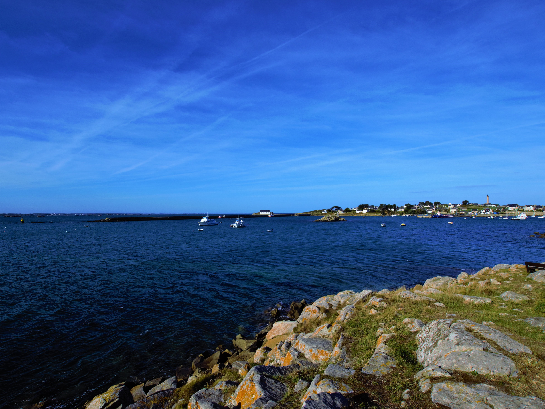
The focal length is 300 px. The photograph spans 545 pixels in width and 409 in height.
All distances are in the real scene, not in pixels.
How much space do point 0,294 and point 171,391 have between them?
821 inches

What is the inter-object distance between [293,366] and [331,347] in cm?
173

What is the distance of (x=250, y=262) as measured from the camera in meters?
35.7

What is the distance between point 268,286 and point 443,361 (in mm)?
19259

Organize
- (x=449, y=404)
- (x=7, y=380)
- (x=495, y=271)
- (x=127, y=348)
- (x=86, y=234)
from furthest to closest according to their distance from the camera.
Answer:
(x=86, y=234) → (x=495, y=271) → (x=127, y=348) → (x=7, y=380) → (x=449, y=404)

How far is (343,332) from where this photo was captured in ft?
33.8

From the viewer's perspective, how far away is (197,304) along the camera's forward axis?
67.0 feet

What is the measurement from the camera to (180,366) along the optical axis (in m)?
12.7

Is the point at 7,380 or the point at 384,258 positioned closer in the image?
the point at 7,380

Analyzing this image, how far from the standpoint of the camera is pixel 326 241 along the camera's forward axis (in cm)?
5991

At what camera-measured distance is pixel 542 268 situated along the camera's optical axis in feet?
61.8

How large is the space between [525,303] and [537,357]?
6.77 m

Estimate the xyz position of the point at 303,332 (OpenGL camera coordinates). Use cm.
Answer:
(130, -559, -1297)

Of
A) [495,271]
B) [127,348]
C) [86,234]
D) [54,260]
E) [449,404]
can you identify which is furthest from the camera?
[86,234]

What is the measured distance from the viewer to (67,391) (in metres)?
11.0

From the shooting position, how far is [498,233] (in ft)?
258

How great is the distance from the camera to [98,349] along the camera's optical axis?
45.8ft

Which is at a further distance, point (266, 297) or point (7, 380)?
point (266, 297)

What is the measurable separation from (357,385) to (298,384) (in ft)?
4.20

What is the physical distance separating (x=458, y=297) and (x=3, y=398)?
1865cm

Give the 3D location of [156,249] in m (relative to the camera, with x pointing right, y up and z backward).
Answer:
(-18.81, -7.31, -47.13)

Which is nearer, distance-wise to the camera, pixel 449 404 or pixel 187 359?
pixel 449 404

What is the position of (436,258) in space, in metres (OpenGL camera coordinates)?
(20.70, -6.91, -38.78)
